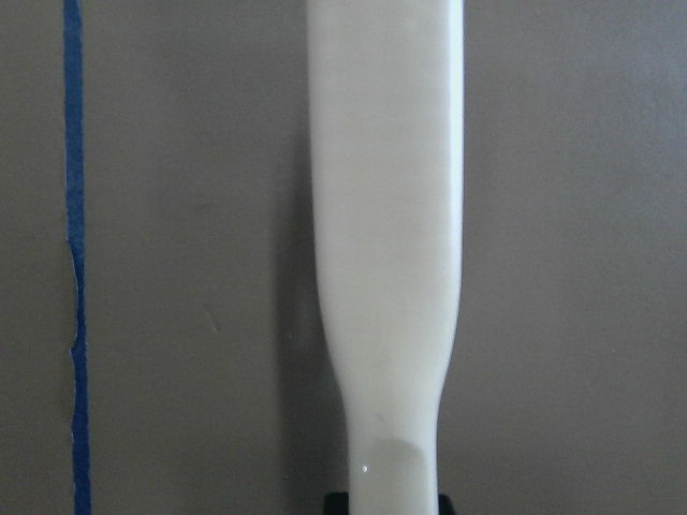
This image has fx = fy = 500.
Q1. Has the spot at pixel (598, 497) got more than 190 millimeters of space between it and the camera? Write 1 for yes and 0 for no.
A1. 1

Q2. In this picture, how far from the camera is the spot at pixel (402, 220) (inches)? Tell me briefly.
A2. The camera is separated from the spot at pixel (402, 220) by 5.3 inches.

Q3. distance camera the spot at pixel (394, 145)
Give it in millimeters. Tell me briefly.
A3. The range from the camera to the spot at pixel (394, 145) is 132 millimeters.

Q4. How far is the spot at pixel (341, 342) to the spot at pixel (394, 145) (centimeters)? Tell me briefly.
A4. Going straight from the spot at pixel (341, 342) to the spot at pixel (394, 145) covers 5.8 centimeters.

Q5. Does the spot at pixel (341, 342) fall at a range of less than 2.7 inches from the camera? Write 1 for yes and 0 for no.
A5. 0

